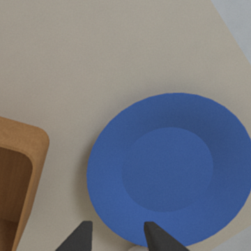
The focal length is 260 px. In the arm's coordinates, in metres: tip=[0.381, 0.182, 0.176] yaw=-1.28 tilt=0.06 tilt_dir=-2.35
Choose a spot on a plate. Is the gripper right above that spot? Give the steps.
Plate: pixel (170, 168)
Spot straight below the gripper: (104, 134)
Offset right in the image ≈ 0.083 m
Offset up in the image ≈ -0.048 m
Image right, in the arm's axes = (cos(yaw), sin(yaw)) = (cos(-1.28), sin(-1.28)) = (0.287, -0.958)
Image up, in the arm's axes = (-sin(yaw), cos(yaw)) = (0.958, 0.287)
Move = offset right × image right + offset up × image up = 0.083 × (0.287, -0.958) + (-0.048) × (0.958, 0.287) = (-0.022, -0.093) m
Target = tip + move = (0.381, 0.182) + (-0.022, -0.093) = (0.359, 0.089) m
Distance to move = √((-0.022)² + (-0.093)²) = 0.096 m
Lined up (within 0.02 m)? 0.096 ≥ 0.02, so no
